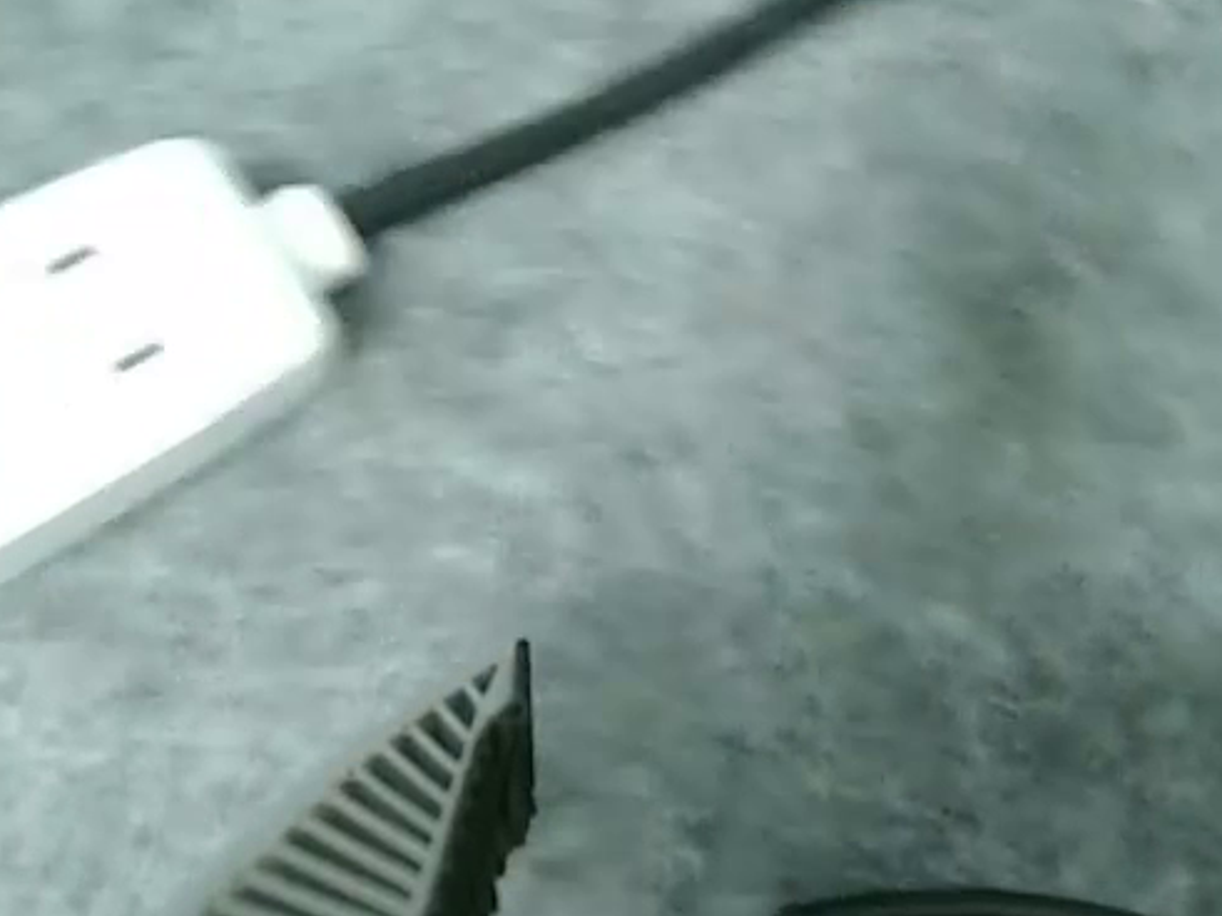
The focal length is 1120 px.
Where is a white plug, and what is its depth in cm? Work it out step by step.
Location: (70, 352)
Edges: (10, 200), (161, 486)
Size in the image = sqrt((161 - 10)**2 + (486 - 200)**2) = 323 px
Actual size ~ 3.2 cm
Depth = focal length * actual size / size in the image = 1120 * 3.2 / 323 = 11.1 cm
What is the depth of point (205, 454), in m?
0.126
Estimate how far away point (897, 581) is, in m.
0.143
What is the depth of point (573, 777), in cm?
13.7
